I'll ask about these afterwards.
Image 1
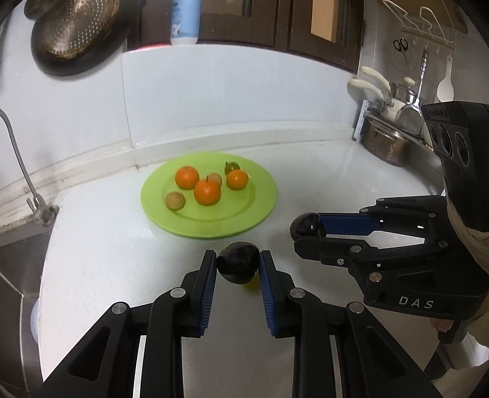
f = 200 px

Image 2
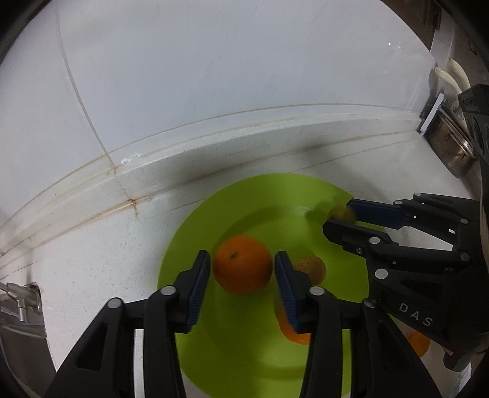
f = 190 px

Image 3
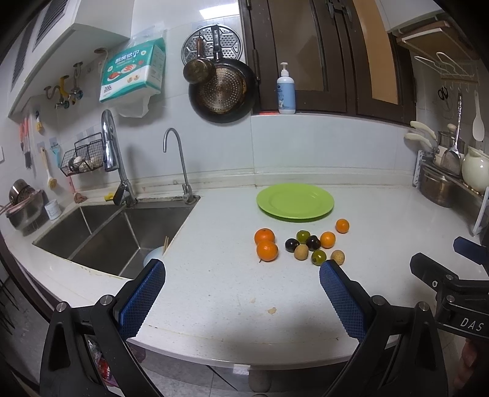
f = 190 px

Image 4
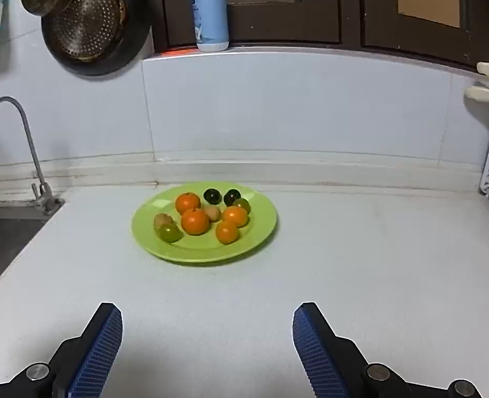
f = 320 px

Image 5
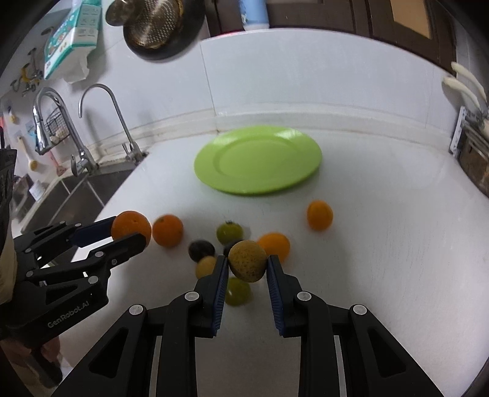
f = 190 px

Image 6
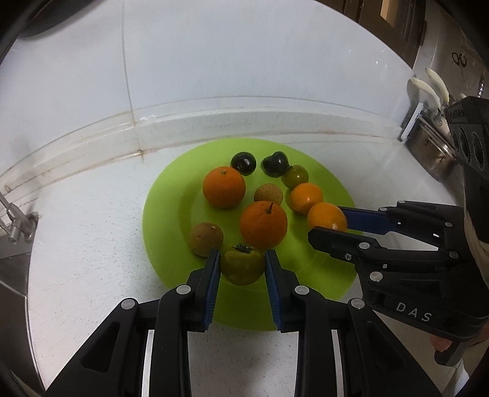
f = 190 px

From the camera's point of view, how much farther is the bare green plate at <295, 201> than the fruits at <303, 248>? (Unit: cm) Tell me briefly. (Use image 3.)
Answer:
20.1 centimeters.
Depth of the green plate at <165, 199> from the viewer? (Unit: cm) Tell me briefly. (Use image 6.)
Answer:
The depth is 16.9 centimeters.
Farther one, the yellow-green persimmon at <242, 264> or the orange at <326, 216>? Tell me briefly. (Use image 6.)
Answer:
Probably the orange.
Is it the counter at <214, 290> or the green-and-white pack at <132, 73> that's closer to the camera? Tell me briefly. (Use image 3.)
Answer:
The counter is closest.
